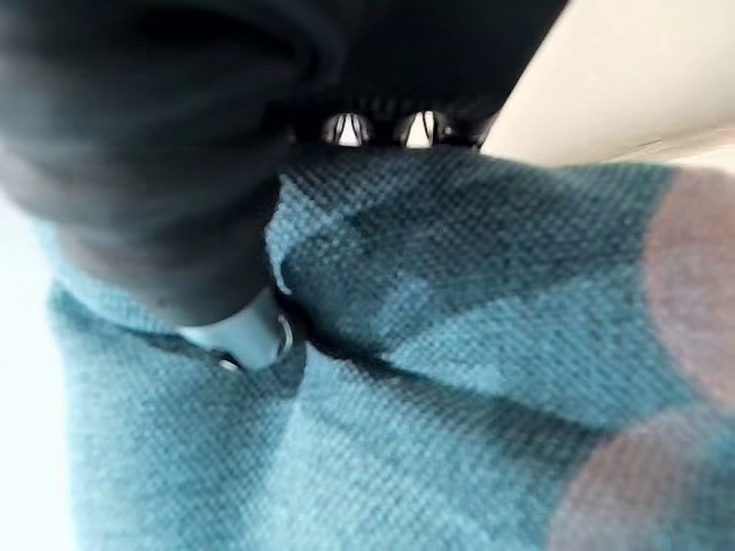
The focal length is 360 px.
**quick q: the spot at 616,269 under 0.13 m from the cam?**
Yes

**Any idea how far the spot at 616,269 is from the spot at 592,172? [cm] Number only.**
2.4

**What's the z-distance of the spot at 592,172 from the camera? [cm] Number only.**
8.7

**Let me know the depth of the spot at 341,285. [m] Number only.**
0.092

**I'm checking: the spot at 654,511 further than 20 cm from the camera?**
No

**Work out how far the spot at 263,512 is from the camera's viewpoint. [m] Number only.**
0.099

